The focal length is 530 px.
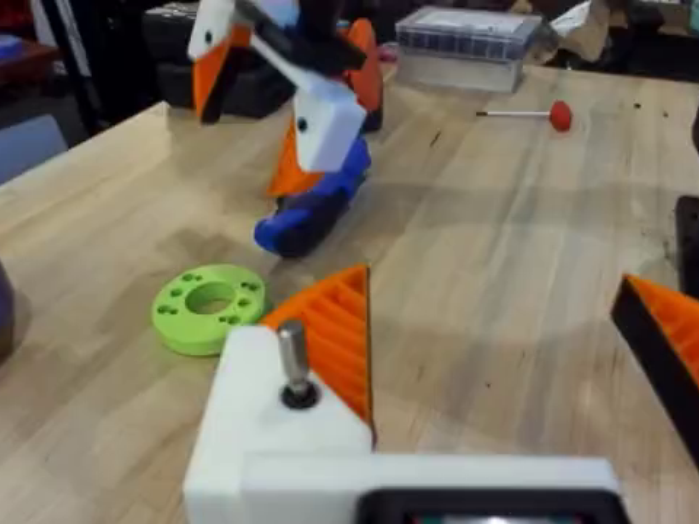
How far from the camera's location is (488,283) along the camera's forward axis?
1.456ft

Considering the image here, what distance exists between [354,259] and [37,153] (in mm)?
1262

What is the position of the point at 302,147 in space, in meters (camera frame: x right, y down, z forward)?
(-0.034, -0.083, 0.388)

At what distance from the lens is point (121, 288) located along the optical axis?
0.456m

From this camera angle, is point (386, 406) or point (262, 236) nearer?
point (386, 406)

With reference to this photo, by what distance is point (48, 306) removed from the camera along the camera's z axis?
0.440 m

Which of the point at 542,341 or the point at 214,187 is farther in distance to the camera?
the point at 214,187

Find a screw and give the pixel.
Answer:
[294, 363]

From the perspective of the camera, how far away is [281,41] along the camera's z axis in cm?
34.9

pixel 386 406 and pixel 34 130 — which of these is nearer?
pixel 386 406

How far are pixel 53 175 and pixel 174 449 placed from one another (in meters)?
0.431

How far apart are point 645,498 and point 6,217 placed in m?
0.605

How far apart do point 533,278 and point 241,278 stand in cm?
24.4

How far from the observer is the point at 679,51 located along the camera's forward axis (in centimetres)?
122.8

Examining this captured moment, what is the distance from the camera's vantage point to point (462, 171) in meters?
0.603

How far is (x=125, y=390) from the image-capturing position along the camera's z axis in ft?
1.205

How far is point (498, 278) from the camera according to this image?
0.449m

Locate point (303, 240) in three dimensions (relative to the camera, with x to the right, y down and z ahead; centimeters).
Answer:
(-4.0, -1.9, 47.2)
